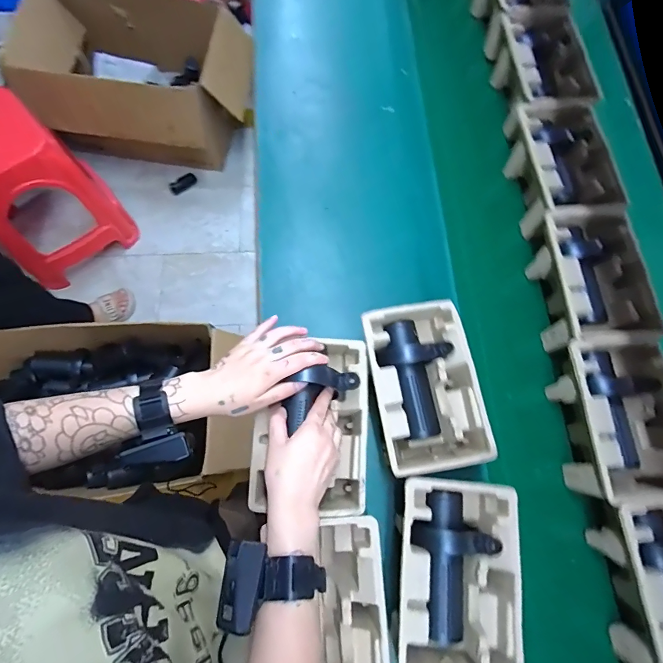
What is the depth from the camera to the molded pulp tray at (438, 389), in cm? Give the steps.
Edges: (413, 303), (447, 471)
True size across the view: about 25.4 cm
Size in the image = sqrt((447 - 413)^2 + (471 - 303)^2) = 171 px
Focal length: about 390 px
Distance = focal length * true size / size in the image = 390 * 25.4 / 171 = 57.9 cm
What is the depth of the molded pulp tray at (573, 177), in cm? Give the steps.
Edges: (542, 101), (573, 216)
True size across the view: about 21.8 cm
Size in the image = sqrt((573 - 542)^2 + (216 - 101)^2) = 119 px
Distance = focal length * true size / size in the image = 390 * 21.8 / 119 = 71.4 cm
